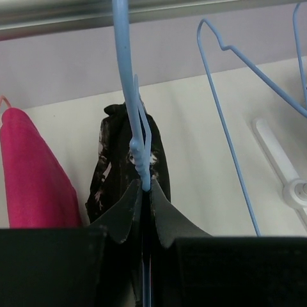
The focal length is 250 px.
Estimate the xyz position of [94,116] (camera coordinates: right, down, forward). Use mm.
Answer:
(-139, -87, 588)

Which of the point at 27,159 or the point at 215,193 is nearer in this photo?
the point at 27,159

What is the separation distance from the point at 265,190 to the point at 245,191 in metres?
0.048

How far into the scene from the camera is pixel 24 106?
577 millimetres

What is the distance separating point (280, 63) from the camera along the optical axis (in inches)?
27.46

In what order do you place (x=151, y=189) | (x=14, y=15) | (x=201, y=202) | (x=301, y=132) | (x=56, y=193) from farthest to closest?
(x=301, y=132) → (x=201, y=202) → (x=56, y=193) → (x=151, y=189) → (x=14, y=15)

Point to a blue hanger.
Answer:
(127, 70)

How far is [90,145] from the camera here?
1.821ft

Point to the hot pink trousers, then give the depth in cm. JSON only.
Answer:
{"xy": [31, 172], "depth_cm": 26.4}

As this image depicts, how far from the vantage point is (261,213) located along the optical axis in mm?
512

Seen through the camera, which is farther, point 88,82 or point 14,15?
point 88,82

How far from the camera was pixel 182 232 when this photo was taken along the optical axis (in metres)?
0.034

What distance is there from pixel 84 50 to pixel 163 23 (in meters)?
0.166

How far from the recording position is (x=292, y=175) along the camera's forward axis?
529 mm

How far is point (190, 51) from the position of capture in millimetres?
578

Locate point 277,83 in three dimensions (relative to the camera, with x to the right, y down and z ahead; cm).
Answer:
(32.4, -18.4, 66.5)

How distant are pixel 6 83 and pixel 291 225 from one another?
650mm

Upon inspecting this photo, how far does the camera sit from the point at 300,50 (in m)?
0.690

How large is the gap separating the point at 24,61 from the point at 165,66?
0.306 m
